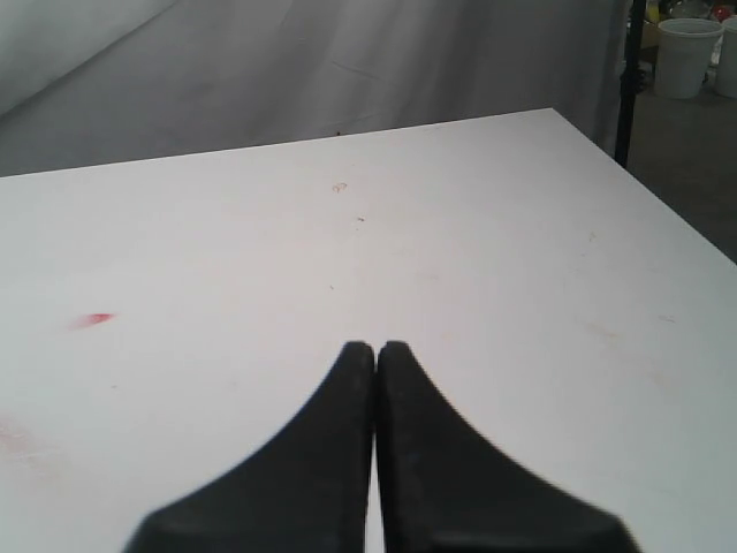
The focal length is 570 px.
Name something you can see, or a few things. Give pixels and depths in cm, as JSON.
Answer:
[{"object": "black pole", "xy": [629, 80], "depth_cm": 93.7}]

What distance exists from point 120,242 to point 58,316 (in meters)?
0.10

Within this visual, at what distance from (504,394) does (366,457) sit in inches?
10.93

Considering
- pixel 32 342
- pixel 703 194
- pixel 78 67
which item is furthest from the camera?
pixel 703 194

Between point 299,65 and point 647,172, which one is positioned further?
point 647,172

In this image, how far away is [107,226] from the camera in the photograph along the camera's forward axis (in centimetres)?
53.8

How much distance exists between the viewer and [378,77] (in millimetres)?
927

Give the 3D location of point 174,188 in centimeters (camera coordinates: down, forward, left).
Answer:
(-6.9, 59.4, 20.1)

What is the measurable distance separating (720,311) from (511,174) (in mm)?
236

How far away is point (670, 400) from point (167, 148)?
822 mm

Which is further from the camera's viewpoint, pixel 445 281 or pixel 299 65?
pixel 299 65

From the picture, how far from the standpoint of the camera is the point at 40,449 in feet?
1.08

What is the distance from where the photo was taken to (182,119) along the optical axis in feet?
2.98

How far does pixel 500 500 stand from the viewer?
2.39 inches

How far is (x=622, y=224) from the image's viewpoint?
47.8 centimetres

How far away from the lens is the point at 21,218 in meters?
0.56

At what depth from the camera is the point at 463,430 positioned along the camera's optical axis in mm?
82

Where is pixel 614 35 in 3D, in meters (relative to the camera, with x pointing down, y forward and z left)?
(-0.356, 0.930, -0.401)
